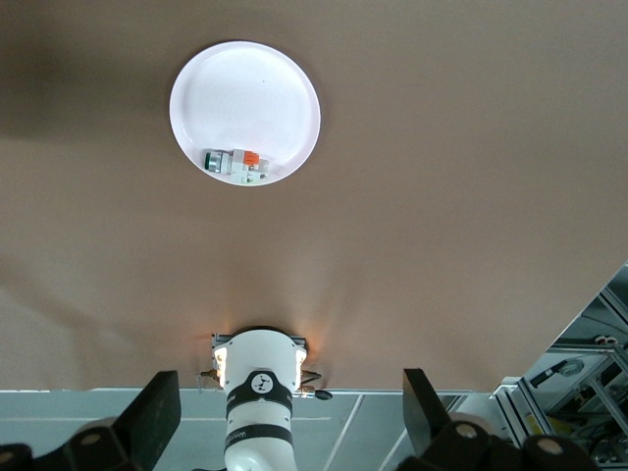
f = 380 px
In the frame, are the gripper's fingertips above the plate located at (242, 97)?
no
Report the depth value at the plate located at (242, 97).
approx. 467 millimetres
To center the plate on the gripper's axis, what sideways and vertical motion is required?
76 millimetres to the left / 195 millimetres up
